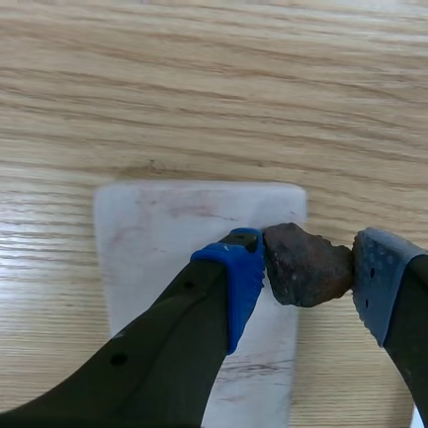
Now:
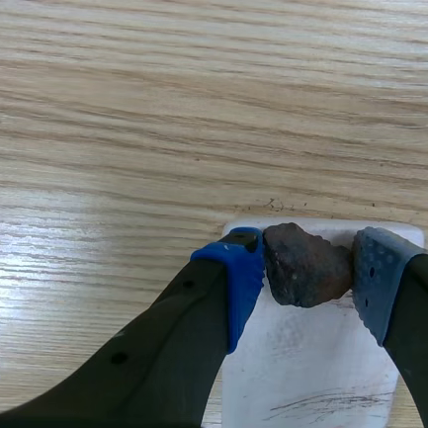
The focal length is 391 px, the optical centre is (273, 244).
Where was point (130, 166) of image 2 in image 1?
[28, 132]
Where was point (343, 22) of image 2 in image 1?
out of view
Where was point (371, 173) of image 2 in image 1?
[276, 143]
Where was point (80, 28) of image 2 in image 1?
out of view
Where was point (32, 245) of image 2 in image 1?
out of view
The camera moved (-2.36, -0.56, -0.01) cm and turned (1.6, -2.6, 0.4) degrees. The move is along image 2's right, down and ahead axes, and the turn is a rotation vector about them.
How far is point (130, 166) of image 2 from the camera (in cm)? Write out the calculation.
Same point in image 1: (28, 132)
Lens distortion: small
With the camera's turn undone = (28, 132) rotated by (-1.6, 2.6, -0.4) degrees = (53, 148)
Disparity in x = 53 − 130 = -77 px
Pixels from centre = 53 − 273 = -220 px
Depth = (focal length × move right − pixels from centre × move ahead) ÷ disparity = (391 × (-2.36) − (-220) × (-0.01)) ÷ (-77) = (-922.76 − 2.2) ÷ (-77) = -924.96 ÷ (-77) = 12.0 cm
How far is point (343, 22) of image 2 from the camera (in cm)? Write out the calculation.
Same point in image 1: out of view, so can't triangulate
Depth ≈ 10.3 cm
